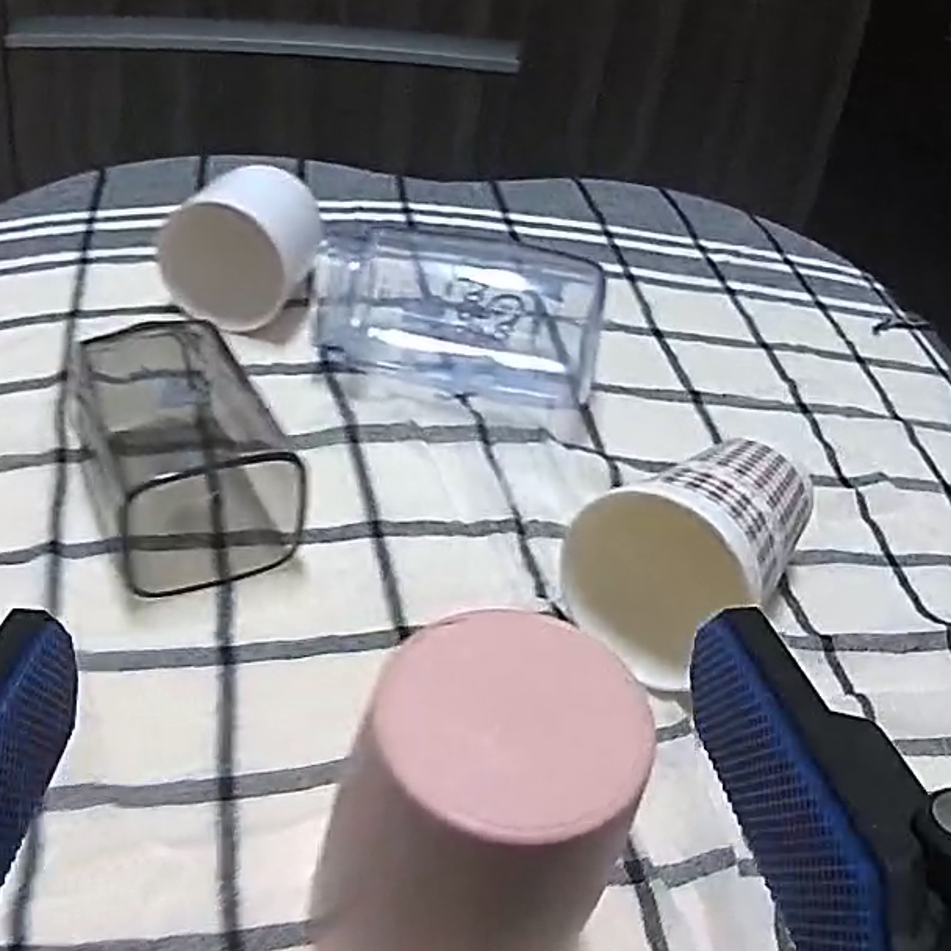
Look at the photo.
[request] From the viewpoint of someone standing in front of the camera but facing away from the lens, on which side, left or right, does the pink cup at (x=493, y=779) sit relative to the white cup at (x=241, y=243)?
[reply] Right
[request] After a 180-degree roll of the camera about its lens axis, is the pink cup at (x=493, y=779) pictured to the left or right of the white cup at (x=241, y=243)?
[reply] Left
